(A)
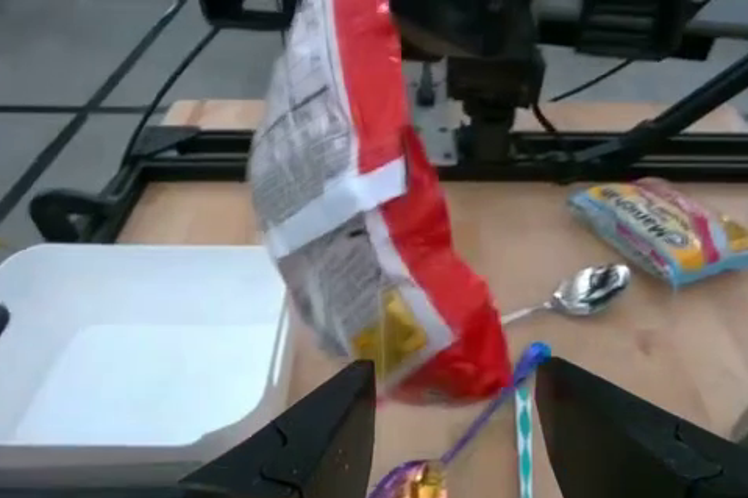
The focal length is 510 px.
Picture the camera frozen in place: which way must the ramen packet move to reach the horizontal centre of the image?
Left
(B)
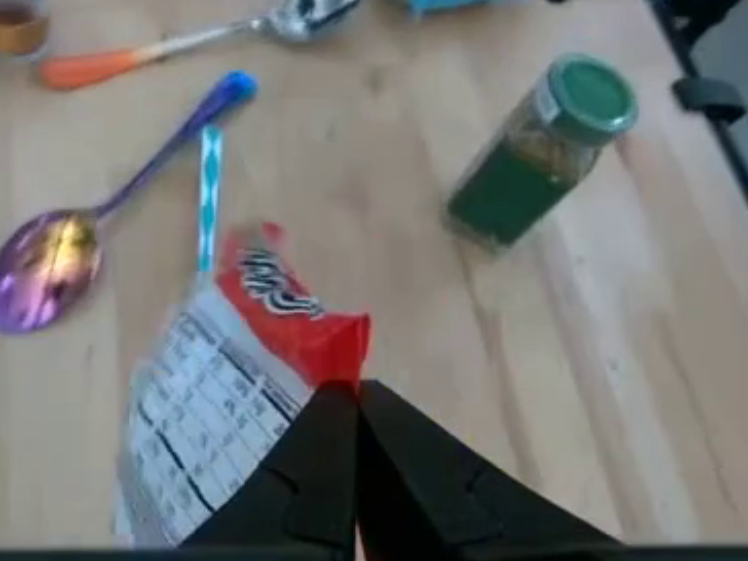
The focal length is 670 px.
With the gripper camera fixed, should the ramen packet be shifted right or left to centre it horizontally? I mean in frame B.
Right
